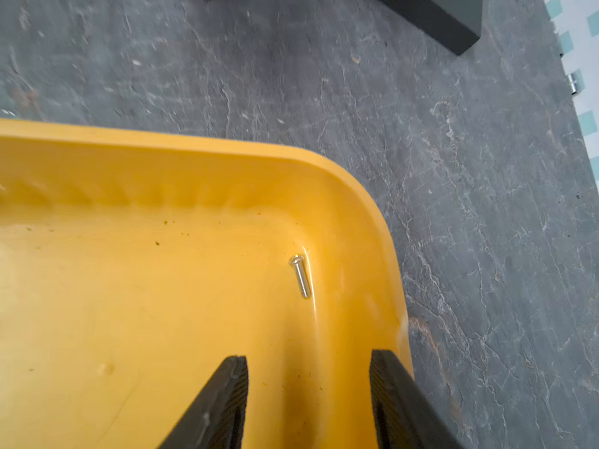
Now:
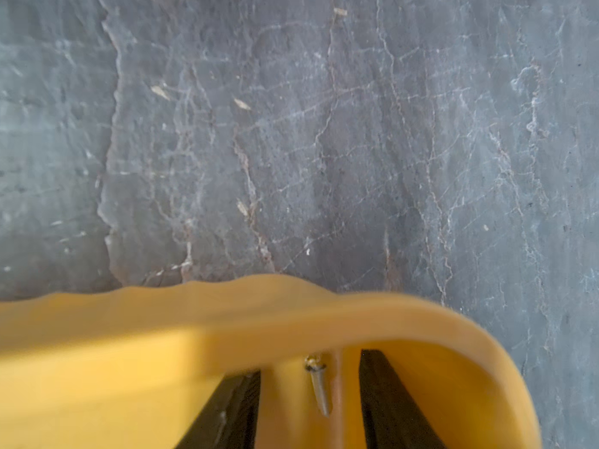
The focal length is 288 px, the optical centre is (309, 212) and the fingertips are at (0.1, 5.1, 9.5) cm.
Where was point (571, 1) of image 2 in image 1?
[461, 67]
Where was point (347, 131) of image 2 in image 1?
[334, 134]
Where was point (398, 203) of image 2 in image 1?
[369, 173]
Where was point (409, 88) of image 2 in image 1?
[367, 113]
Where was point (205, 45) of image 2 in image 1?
[263, 96]
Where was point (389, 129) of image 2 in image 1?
[358, 134]
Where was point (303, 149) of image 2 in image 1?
[312, 142]
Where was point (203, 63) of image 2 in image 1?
[263, 104]
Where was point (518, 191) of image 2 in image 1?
[448, 171]
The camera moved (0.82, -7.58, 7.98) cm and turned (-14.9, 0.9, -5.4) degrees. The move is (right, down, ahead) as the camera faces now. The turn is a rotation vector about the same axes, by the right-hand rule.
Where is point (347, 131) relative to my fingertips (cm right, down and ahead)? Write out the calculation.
Same point in image 1: (334, 134)
Lens distortion: small
Corrected for the turn = (334, 134) rotated by (14.9, -0.9, 5.4) degrees = (344, 49)
Shift in y = 49 − 131 = -82 px
Pixels from centre = 49 − 212 = -163 px
Depth = (focal length × move down − pixels from centre × move ahead) ÷ shift = (288 × (-7.58) − (-163) × 7.98) ÷ (-82) = (-2183.04 − (-1300.74)) ÷ (-82) = -882.3 ÷ (-82) = 10.8 cm
Right of the camera ≈ 1.4 cm
Down from the camera ≈ -2.8 cm
From the fingertips = (right, down, depth) − fingertips = (1.4, -2.8, 10.8) − (0.1, 5.1, 9.5) = (1.3, -7.9, 1.3) cm
If I closed now, would that point be between the fingertips? no
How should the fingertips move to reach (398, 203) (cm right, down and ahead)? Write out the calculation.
Same point in image 1: (369, 173)
Lens distortion: small
Corrected for the turn = (369, 173) rotated by (14.9, -0.9, 5.4) degrees = (376, 99)
Shift in y = 99 − 203 = -104 px
Pixels from centre = 99 − 212 = -113 px
Depth = (focal length × move down − pixels from centre × move ahead) ÷ shift = (288 × (-7.58) − (-113) × 7.98) ÷ (-104) = (-2183.04 − (-901.74)) ÷ (-104) = -1281.3 ÷ (-104) = 12.3 cm
Right of the camera = (x − centre x) × depth ÷ focal length = (398 − 309) × 12.3 ÷ 288 = 3.8 cm
Down from the camera = (y − centre y) × depth ÷ focal length = (203 − 212) × 12.3 ÷ 288 = -0.4 cm
From the fingertips = (right, down, depth) − fingertips = (3.8, -0.4, 12.3) − (0.1, 5.1, 9.5) = (3.7, -5.5, 2.8) cm
If I closed now, would that point be between the fingertips? no
